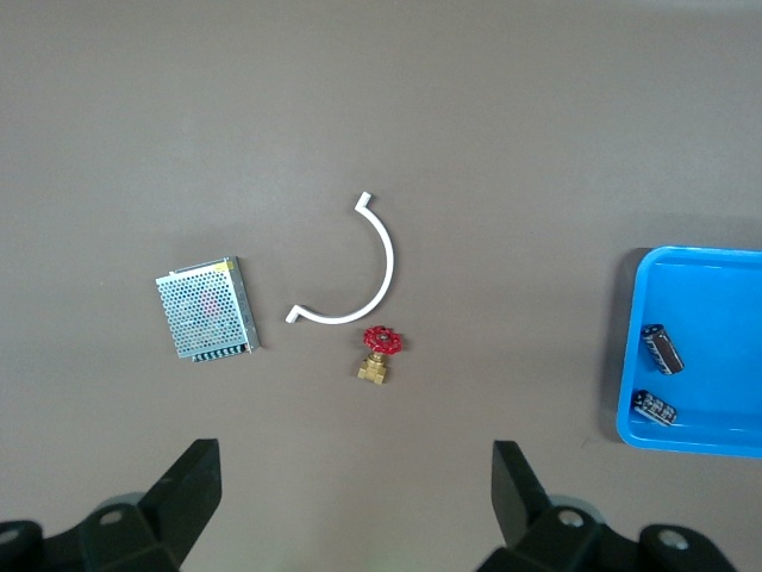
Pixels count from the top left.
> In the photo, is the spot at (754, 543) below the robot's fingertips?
Yep
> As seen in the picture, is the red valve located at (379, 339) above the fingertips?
Yep
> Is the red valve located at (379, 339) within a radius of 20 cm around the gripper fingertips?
Nope
